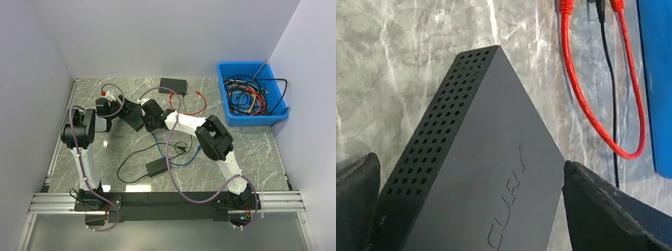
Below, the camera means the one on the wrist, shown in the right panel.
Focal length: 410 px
the switch @ (468, 211) distance (gripper tips) ... 25 millimetres
